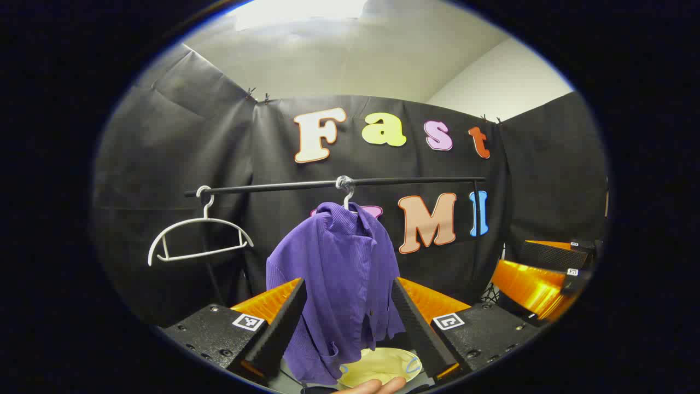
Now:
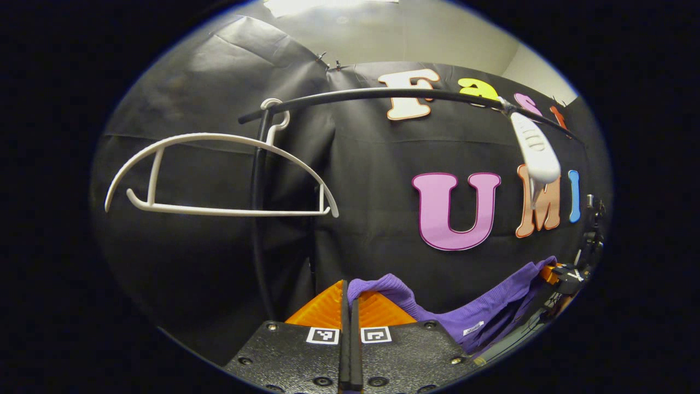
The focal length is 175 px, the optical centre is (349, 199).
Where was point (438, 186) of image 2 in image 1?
hidden
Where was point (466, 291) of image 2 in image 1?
hidden
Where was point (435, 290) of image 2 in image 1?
hidden
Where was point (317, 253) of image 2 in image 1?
[248, 266]
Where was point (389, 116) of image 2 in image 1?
[296, 159]
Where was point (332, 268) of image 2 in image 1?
[260, 277]
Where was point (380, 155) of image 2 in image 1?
[286, 192]
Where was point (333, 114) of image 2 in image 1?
[252, 158]
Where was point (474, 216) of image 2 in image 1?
hidden
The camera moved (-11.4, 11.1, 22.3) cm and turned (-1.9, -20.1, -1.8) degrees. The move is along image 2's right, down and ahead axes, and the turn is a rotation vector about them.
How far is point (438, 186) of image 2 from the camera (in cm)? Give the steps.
Same point in image 1: hidden, so can't triangulate
Estimated depth ≈ 51.8 cm
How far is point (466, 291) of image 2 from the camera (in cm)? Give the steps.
Same point in image 1: hidden, so can't triangulate
Estimated depth ≈ 43.6 cm
